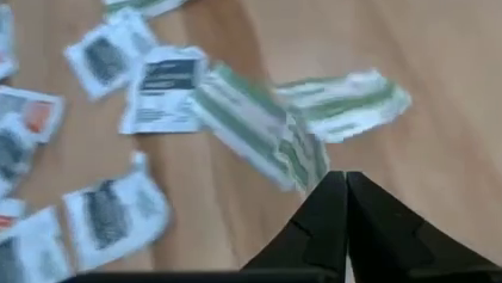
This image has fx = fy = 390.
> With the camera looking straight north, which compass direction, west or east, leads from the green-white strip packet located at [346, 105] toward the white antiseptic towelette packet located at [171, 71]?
west
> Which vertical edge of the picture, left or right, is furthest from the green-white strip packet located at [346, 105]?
left
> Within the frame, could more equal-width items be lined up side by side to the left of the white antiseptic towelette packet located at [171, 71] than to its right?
no
